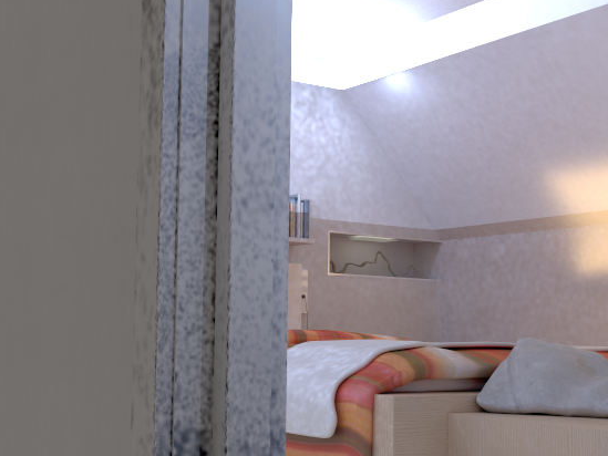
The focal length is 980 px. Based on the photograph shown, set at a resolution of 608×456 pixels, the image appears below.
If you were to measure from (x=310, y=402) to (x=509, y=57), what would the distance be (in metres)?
3.24

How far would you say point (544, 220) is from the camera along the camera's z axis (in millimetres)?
6400

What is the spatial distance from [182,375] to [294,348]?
218cm

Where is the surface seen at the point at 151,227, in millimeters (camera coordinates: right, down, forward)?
(-203, -1, 1296)

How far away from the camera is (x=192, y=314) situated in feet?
4.24

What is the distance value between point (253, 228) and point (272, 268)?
0.06m

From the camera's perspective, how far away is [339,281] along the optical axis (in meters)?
6.62

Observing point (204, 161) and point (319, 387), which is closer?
point (204, 161)

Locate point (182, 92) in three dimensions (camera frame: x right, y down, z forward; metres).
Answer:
(-0.16, -0.18, 1.31)

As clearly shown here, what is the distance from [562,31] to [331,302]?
227cm

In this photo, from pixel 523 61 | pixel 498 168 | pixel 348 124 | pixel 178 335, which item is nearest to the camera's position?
pixel 178 335

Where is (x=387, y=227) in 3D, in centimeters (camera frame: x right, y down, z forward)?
(57, 0, 691)

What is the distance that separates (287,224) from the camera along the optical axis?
1.37m

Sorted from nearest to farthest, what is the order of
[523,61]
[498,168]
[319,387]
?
[319,387], [523,61], [498,168]

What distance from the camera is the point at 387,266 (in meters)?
7.27

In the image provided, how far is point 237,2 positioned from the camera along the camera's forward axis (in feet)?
4.38

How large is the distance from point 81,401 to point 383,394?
127 cm

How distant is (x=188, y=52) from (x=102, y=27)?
647mm

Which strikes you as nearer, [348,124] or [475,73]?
[475,73]

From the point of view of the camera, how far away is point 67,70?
2.04m

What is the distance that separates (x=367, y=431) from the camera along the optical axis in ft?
9.53

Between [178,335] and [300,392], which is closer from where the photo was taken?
[178,335]

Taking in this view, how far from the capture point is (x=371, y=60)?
6.40m
